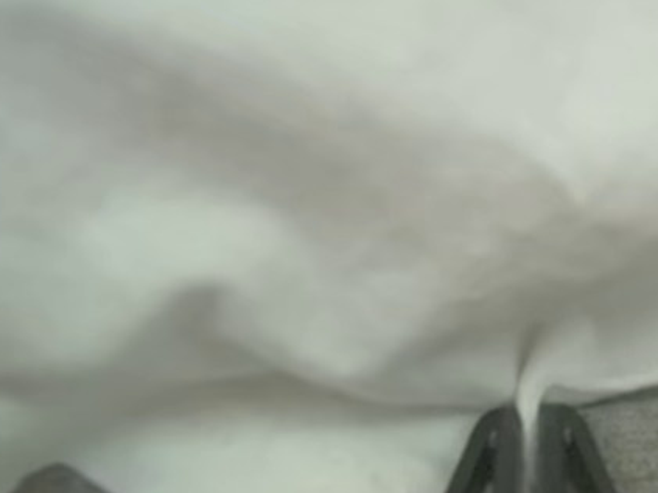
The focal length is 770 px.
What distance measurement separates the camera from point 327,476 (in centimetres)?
8.6

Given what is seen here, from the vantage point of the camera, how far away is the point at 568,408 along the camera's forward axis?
0.272ft

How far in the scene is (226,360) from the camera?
0.082 metres

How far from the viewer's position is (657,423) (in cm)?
8.0
